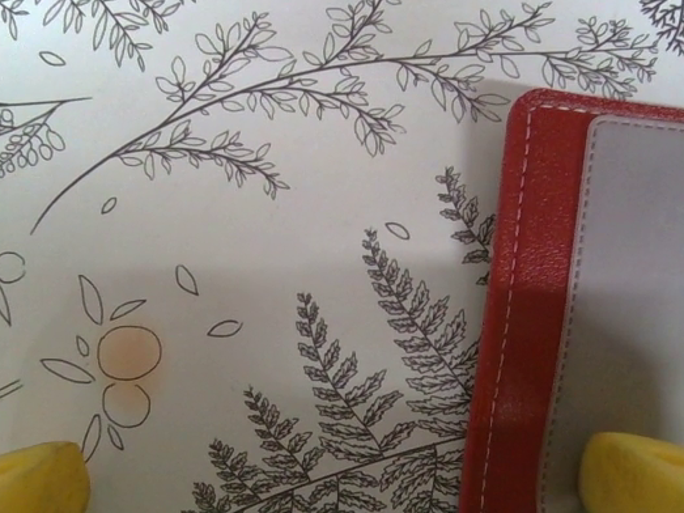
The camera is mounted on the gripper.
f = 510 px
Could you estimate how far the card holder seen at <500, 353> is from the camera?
0.092 metres
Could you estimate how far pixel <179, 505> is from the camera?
0.095 metres
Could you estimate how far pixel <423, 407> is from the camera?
0.097 metres
